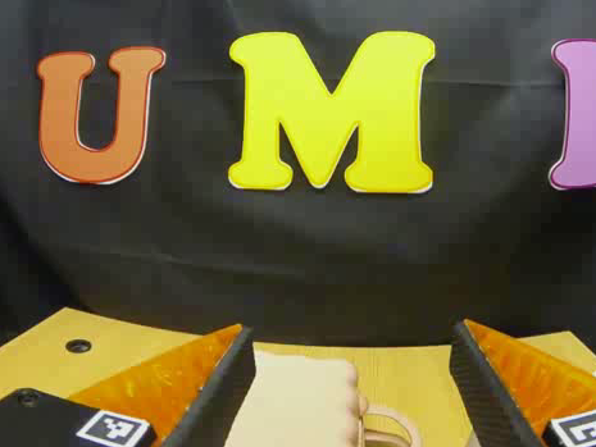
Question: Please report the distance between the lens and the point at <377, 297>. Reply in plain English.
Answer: The point at <377, 297> sits 71.2 centimetres from the camera.

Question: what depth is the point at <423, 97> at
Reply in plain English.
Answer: The point at <423, 97> sits 60.5 centimetres from the camera.

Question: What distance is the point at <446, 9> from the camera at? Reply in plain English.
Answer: The camera sees the point at <446, 9> at a depth of 56.4 centimetres.

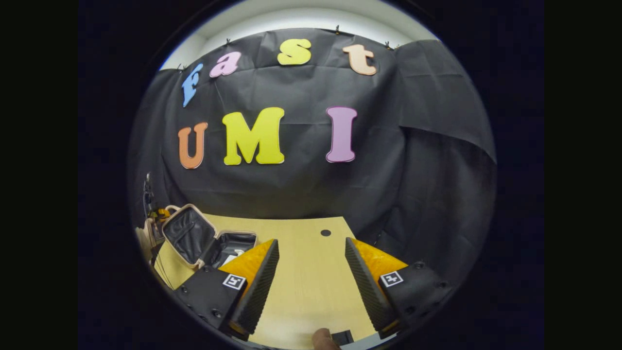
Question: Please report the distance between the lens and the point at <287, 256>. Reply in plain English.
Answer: The point at <287, 256> sits 57.3 centimetres from the camera.

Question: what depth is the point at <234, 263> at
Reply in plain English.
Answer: The point at <234, 263> sits 9.1 centimetres from the camera.

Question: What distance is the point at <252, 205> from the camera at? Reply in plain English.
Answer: The camera sees the point at <252, 205> at a depth of 82.3 centimetres.

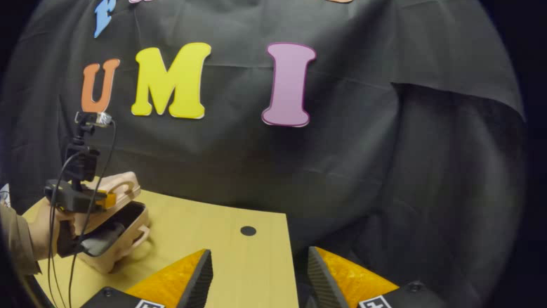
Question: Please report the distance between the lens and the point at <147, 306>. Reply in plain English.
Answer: The point at <147, 306> sits 5.9 centimetres from the camera.

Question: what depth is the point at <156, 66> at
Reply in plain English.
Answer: The point at <156, 66> sits 71.1 centimetres from the camera.

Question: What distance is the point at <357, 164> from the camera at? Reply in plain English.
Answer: The camera sees the point at <357, 164> at a depth of 79.9 centimetres.

